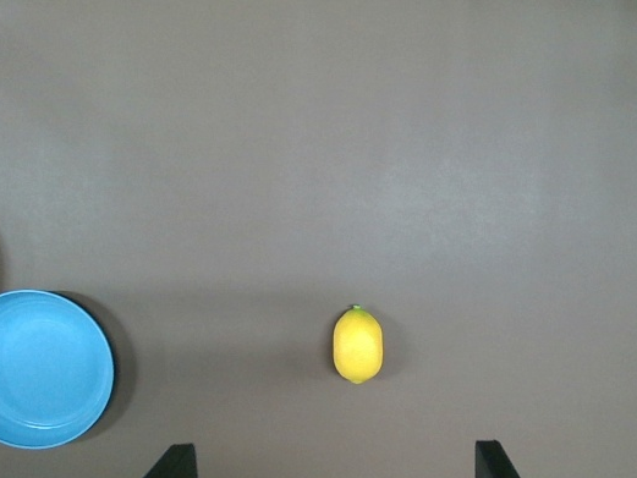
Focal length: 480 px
If the end effector travels 90cm straight along where it's pointed, does it stop short of the lemon located at [358, 331]? (yes/no)
No
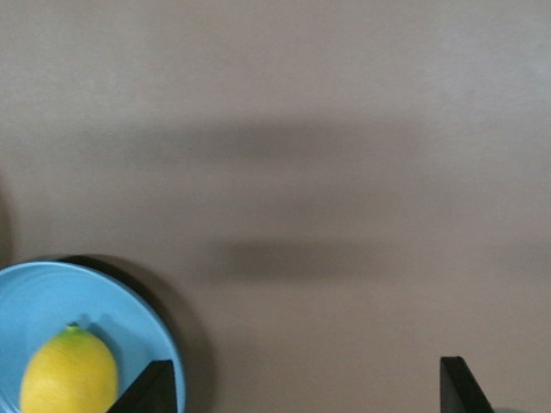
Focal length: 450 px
If the end effector travels 12cm straight along where it's pointed, does it stop short of the blue plate located at [24, 303]? (yes/no)
Yes
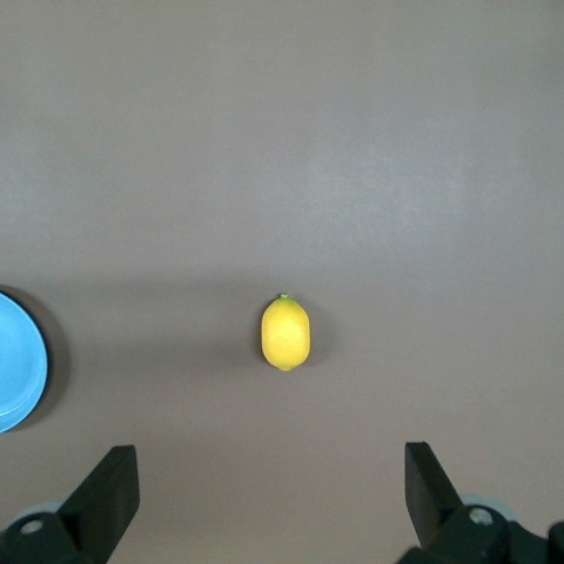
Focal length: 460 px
If the end effector travels 22cm straight along where it's pointed, does it stop short of the small oval yellow lemon located at [284, 326]? (yes/no)
Yes
